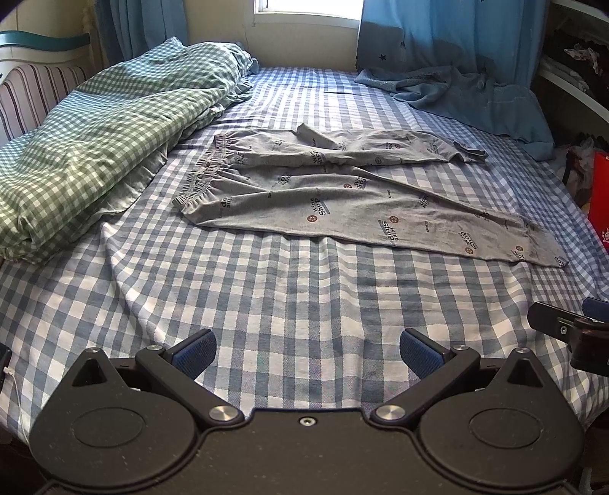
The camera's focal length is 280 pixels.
What is the depth value of the grey printed pants at pixel [342, 190]? 51cm.
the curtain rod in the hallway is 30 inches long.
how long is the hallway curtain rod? 30 inches
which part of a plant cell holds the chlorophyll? the chloroplasts
How far away does the bed at pixel [304, 297] sit from the point where this was shot? 38cm.
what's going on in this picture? a black gripper is facing a bed with a checked sheet, where a pair of grey printed pants is laid out next to a bunched-up green checked quilt.
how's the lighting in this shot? daylight comes in from a window at the back, leaving the edges of the room a bit dim.
Check whether the distance from the camera to the green checked duvet at pixel [95, 140] is below 76cm. Return a boolean. True
